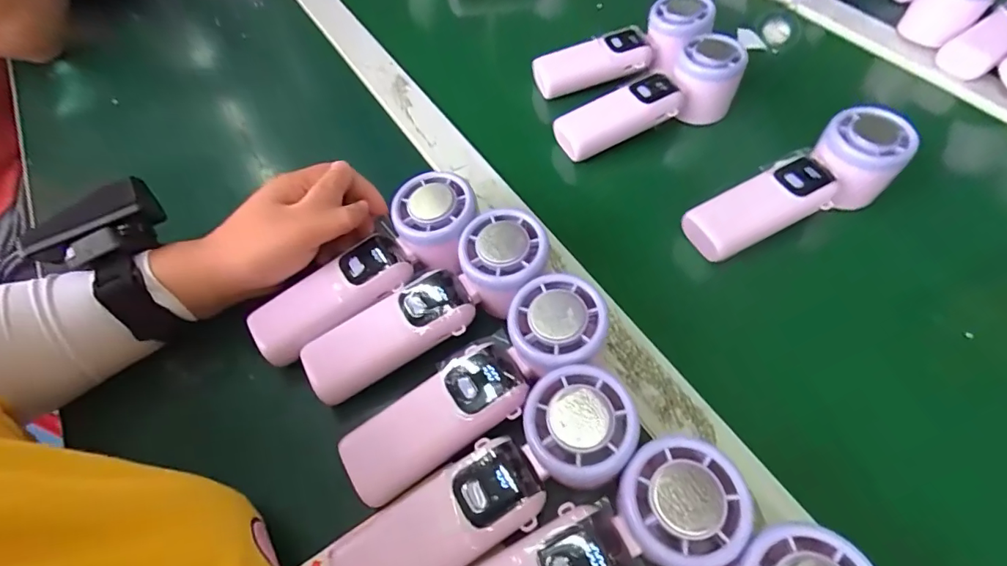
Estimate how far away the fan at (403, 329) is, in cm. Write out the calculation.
Edges: (309, 384), (476, 287)
Real size: about 12.1 cm
Size in the image = sqrt((476 - 309)^2 + (384 - 287)^2) = 193 px
Focal length: about 490 px
Distance = focal length * real size / size in the image = 490 * 12.1 / 193 = 30.7 cm
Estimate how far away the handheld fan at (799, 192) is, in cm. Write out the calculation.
Edges: (703, 258), (910, 122)
Real size: about 17.7 cm
Size in the image = sqrt((910 - 703)^2 + (258 - 122)^2) = 248 px
Distance = focal length * real size / size in the image = 490 * 17.7 / 248 = 35.0 cm
